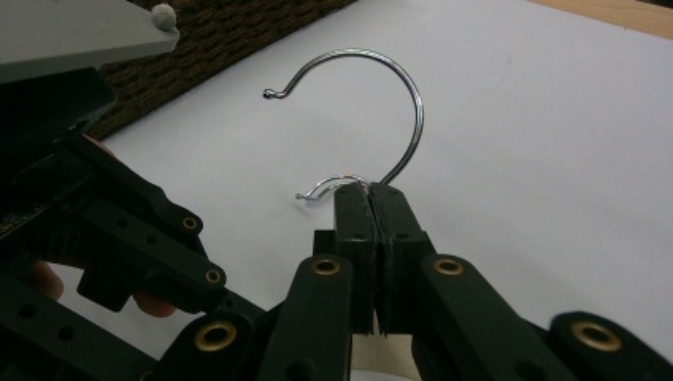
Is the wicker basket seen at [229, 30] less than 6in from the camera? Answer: No
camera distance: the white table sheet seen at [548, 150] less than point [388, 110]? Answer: Yes
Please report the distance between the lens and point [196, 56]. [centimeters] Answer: Approximately 29.8cm.
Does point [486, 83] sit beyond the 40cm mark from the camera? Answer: No
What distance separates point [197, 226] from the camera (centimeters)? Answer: Somewhere near 11.9cm.
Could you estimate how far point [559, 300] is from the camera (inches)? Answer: Roughly 6.7in.
